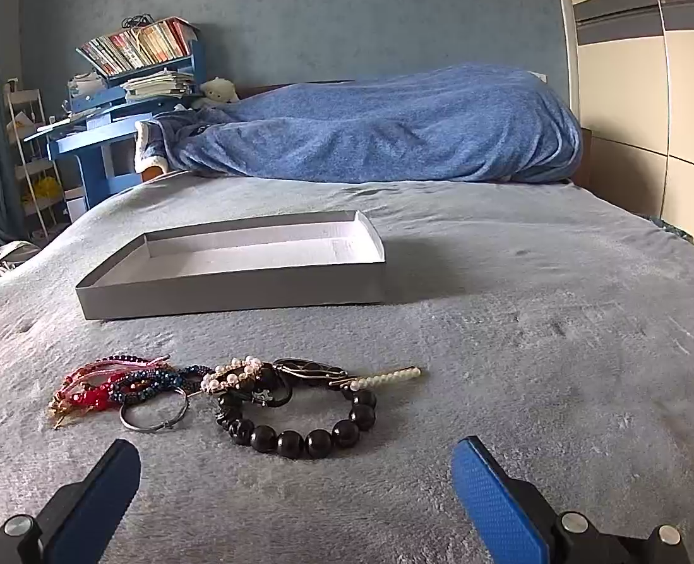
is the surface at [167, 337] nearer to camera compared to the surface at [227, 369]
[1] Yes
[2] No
[2] No
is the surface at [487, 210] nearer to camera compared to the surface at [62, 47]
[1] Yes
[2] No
[1] Yes
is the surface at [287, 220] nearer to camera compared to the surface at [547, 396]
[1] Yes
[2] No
[2] No
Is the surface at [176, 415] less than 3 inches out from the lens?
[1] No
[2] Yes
[1] No
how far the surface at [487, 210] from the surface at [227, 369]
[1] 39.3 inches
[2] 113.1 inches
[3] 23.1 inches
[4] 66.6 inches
[3] 23.1 inches
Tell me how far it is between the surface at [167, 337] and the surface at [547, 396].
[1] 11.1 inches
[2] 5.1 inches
[1] 11.1 inches
